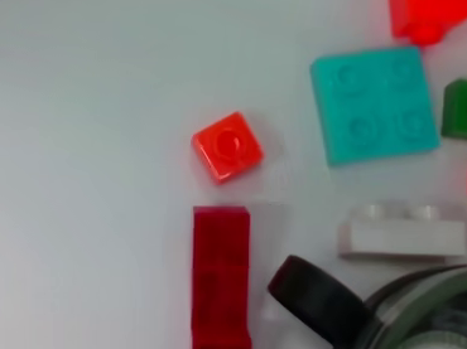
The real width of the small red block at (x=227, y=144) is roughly 1.6cm.
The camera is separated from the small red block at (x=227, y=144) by 21.2cm.
